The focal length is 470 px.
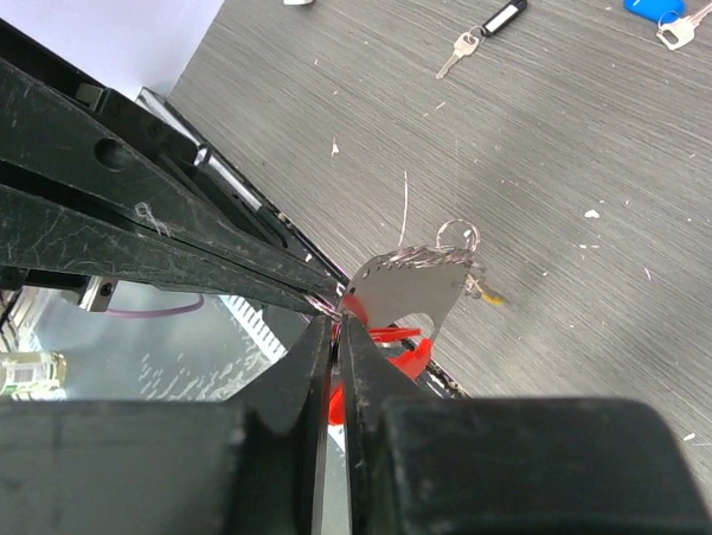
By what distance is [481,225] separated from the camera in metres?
0.444

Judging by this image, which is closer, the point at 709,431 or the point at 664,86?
the point at 709,431

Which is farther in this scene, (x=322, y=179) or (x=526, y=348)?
(x=322, y=179)

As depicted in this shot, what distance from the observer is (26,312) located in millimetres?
829

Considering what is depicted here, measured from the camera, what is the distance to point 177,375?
61.3 cm

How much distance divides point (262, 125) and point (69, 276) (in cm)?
47.3

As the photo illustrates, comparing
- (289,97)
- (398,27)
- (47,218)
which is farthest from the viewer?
(289,97)

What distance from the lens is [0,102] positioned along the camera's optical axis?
0.344 ft

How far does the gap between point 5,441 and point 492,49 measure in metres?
0.511

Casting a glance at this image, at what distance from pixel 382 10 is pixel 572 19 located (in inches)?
8.21

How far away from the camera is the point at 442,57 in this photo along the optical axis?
1.597ft

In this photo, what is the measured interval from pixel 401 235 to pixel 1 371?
624mm

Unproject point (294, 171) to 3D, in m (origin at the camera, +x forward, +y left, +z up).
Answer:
(0.564, 0.075, 0.116)

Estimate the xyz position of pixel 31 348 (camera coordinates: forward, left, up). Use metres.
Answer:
(0.804, 0.579, -0.144)

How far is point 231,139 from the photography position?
62.6 centimetres

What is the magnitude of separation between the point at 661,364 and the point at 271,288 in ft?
1.128

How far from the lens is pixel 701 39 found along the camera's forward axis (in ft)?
1.236

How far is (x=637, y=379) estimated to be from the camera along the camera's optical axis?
36.7cm

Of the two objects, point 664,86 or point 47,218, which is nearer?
point 47,218

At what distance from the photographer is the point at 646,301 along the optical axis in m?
0.372

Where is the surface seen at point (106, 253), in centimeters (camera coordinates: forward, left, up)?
(12.7, 6.9, 0.4)

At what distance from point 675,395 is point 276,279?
1.145 feet

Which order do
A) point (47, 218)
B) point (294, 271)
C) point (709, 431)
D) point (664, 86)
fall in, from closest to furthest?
point (47, 218) → point (294, 271) → point (709, 431) → point (664, 86)
